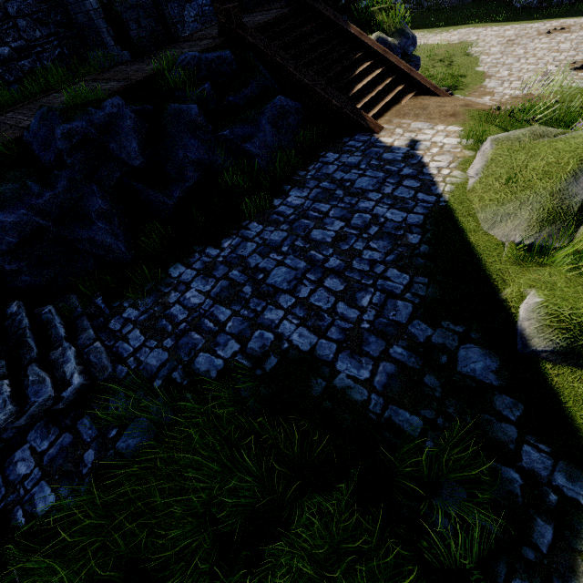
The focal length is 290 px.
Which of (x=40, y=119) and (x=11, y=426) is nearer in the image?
(x=11, y=426)

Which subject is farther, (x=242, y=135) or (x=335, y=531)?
(x=242, y=135)

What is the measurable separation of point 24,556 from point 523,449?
15.7 feet

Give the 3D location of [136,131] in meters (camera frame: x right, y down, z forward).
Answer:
(-2.76, -2.85, 5.19)

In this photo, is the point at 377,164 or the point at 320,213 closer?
the point at 320,213

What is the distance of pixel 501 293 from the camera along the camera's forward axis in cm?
361

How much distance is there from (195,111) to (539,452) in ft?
22.9

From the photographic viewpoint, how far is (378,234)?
475 cm

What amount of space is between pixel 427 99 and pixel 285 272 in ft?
23.6

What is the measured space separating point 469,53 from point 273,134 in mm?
15400

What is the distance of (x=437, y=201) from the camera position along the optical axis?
4992mm

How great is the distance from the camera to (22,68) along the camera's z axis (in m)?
8.36

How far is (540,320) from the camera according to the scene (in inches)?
122

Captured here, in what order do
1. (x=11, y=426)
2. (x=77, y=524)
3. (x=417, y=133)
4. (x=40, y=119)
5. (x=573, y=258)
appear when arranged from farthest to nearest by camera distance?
(x=417, y=133), (x=40, y=119), (x=573, y=258), (x=11, y=426), (x=77, y=524)

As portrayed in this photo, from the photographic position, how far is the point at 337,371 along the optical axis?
11.2 ft

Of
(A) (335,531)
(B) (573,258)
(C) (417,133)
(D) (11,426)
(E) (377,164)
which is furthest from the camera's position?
(C) (417,133)

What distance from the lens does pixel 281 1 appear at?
10289 mm

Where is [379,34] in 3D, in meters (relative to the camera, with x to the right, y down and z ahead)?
(2.69, -7.86, 8.91)

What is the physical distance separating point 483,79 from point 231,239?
1431 centimetres

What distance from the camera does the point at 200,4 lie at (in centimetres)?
1148

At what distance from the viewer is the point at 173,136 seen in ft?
18.1

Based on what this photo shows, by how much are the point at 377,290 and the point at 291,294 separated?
1.23m

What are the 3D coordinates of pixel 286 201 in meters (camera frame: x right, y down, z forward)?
(-0.10, -1.80, 5.86)
